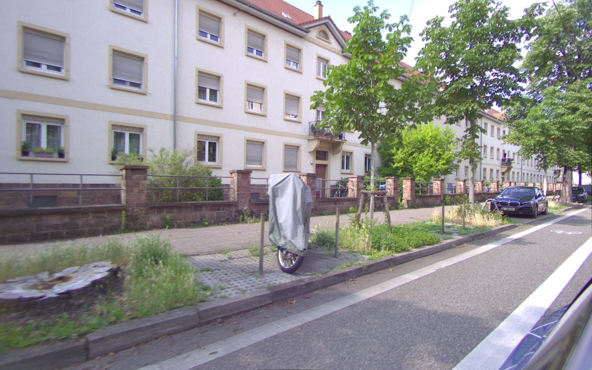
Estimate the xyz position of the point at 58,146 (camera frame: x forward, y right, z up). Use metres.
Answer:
(11.50, -8.77, 1.27)

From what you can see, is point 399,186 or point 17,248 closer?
point 17,248

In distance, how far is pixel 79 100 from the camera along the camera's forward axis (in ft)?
38.6

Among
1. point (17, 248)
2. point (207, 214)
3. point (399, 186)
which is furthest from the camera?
point (399, 186)

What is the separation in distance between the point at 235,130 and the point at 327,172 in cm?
747

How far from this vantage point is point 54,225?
258 inches

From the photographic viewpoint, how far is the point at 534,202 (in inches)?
549

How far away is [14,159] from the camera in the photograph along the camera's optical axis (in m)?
10.6

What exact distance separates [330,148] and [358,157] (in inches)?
124

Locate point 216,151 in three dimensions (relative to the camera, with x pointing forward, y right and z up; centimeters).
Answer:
(1559, -385, 147)

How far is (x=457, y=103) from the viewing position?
11126mm

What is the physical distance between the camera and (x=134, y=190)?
25.0 ft

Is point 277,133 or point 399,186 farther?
point 277,133

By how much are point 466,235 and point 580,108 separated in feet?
73.3

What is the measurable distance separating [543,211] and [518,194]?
337 cm

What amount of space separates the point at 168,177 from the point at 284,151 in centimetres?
1024

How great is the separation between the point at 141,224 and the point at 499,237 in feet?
32.4

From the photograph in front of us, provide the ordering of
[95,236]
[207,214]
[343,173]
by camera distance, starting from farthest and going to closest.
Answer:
[343,173] → [207,214] → [95,236]

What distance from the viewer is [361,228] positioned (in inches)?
325

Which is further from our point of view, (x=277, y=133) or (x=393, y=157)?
(x=393, y=157)

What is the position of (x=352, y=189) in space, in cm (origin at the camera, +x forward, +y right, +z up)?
(1347, 266, -32)

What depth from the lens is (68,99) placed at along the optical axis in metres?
11.5

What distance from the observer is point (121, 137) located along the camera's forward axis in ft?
43.3
